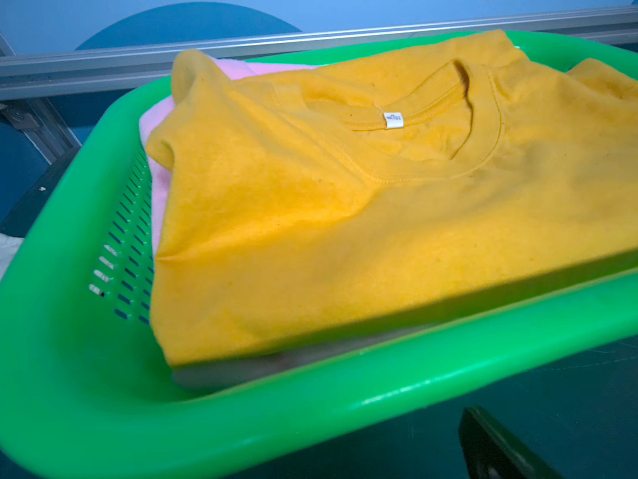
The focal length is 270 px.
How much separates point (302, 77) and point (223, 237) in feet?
0.459

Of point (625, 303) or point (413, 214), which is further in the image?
point (413, 214)

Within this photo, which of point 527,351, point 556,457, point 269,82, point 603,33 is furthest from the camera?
point 603,33

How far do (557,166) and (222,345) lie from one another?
7.33 inches

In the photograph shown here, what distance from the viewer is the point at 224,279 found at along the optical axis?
0.119 meters

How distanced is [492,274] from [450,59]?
19.6cm

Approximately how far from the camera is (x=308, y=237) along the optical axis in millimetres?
132

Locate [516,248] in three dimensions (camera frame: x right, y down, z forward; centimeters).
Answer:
(7.9, 0.4, 10.2)

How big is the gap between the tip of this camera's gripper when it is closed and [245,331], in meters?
0.040

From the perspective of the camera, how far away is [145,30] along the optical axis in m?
0.329

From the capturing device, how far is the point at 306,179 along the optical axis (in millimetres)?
135

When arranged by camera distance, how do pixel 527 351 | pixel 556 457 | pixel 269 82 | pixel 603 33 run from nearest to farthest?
pixel 527 351 → pixel 556 457 → pixel 269 82 → pixel 603 33

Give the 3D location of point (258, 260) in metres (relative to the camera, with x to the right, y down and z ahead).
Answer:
(-0.027, 0.009, 0.124)

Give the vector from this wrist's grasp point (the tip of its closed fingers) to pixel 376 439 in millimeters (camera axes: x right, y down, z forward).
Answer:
(23, 40, 36)

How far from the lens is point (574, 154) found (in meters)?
0.146

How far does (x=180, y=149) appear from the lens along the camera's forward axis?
121mm

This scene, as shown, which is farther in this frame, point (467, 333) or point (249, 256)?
point (249, 256)

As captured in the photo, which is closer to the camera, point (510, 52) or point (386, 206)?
point (386, 206)

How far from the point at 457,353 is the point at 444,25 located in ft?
1.226

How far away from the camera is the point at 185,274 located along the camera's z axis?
0.124 metres

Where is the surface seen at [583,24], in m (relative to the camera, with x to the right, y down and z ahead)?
(0.314, -0.238, 0.307)

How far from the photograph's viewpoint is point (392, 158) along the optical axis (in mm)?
175

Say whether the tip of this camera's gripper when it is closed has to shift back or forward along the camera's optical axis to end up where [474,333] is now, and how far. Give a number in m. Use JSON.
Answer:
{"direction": "back", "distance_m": 0.020}

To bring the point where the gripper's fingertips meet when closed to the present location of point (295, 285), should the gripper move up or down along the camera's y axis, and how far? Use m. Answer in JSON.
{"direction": "up", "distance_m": 0.036}

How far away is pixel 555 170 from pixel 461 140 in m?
0.064

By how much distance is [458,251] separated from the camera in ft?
0.339

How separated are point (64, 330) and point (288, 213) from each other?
0.302 feet
